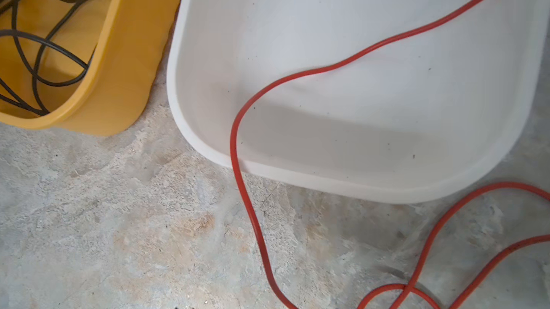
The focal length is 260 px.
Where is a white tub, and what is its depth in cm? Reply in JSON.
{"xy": [395, 128], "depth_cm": 17.1}
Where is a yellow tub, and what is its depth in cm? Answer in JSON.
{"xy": [126, 22], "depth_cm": 16.1}
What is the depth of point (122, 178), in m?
0.216
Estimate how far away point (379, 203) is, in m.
0.169
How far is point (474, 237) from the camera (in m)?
0.156
